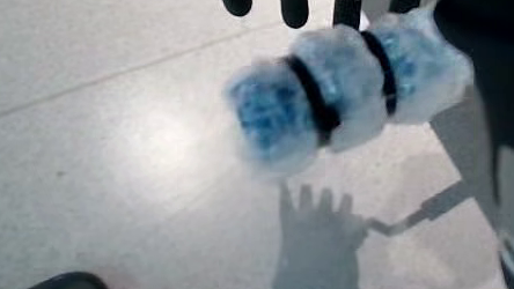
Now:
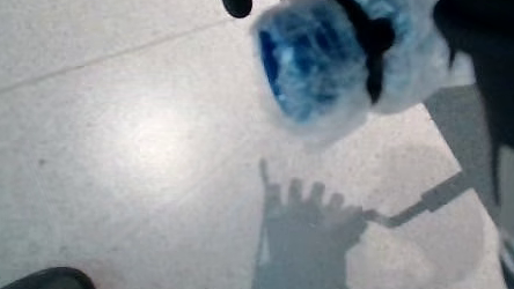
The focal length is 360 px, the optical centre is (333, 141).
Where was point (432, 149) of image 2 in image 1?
[431, 158]
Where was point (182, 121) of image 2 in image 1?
[190, 134]
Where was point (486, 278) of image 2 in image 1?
[486, 285]
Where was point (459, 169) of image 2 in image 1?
[458, 178]
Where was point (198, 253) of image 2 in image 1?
[205, 260]
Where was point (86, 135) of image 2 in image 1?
[100, 148]
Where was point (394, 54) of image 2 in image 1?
moved
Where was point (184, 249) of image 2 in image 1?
[192, 255]
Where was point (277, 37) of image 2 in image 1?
moved
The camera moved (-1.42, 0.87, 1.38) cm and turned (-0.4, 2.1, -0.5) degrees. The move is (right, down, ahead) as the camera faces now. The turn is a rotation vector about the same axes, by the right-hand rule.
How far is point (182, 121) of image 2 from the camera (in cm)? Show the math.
In image 1: (190, 134)
Lens distortion: small
Without the rotation = (190, 134) rotated by (0.4, -2.1, 0.5) degrees = (175, 130)
Shift in y = 130 - 121 = 9 px, too small to triangulate
Estimated depth ≈ 39.1 cm
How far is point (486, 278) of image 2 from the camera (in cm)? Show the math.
In image 1: (486, 285)
Lens distortion: small
Without the rotation = (486, 285) rotated by (0.4, -2.1, 0.5) degrees = (469, 281)
Shift in x = 469 - 486 = -17 px
Pixels from centre = 469 - 333 = 136 px
Depth = (focal length * move right - pixels from centre * move ahead) / shift = (360 * (-1.42) - 136 * 1.38) / (-17) = (-511.2 - 187.68) / (-17) = -698.88 / (-17) = 41.1 cm
